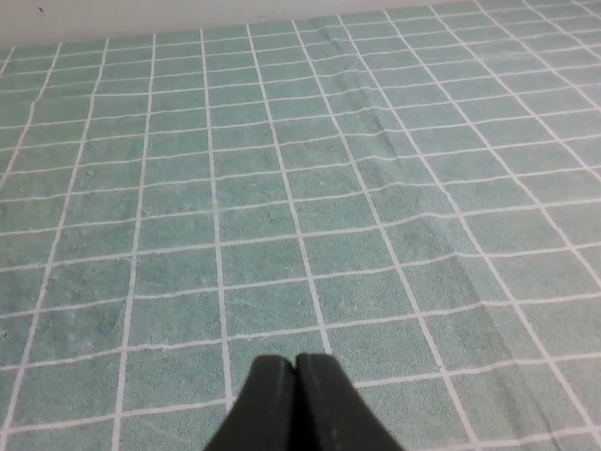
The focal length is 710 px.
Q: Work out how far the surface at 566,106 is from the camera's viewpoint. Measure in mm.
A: about 562mm
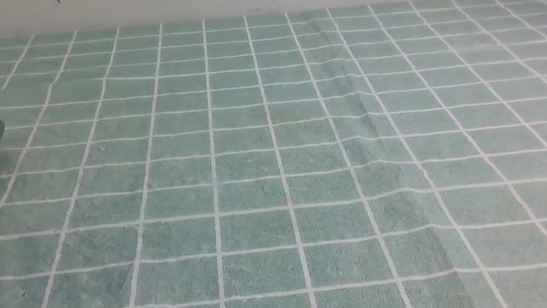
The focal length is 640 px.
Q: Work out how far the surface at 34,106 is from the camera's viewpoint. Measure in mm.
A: about 585mm
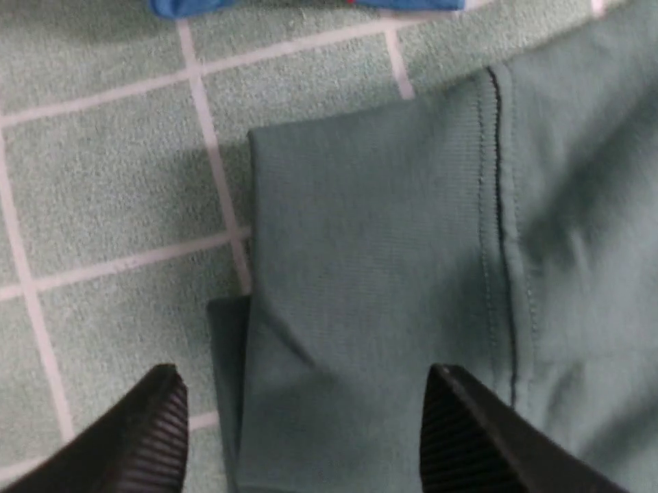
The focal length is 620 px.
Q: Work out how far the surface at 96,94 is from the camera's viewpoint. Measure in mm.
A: about 141mm
